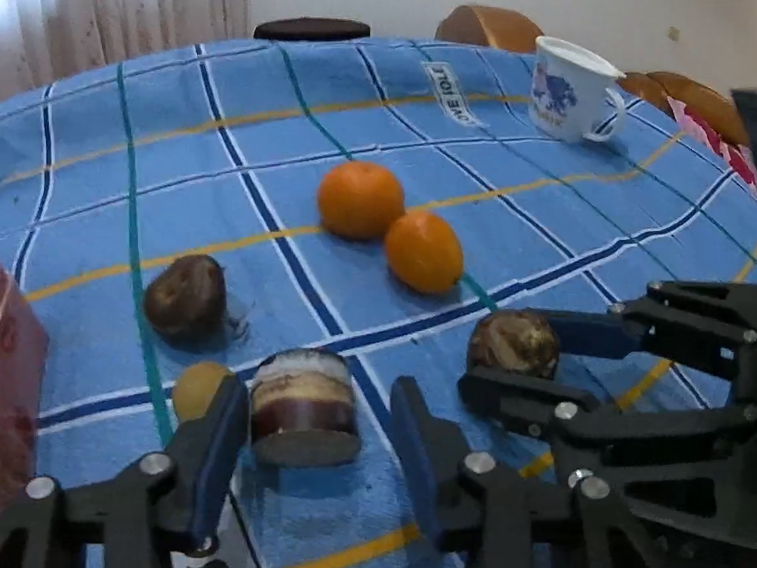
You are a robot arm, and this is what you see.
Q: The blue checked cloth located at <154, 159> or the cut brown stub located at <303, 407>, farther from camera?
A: the blue checked cloth
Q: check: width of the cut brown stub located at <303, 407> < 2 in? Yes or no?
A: yes
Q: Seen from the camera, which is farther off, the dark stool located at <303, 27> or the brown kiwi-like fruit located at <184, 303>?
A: the dark stool
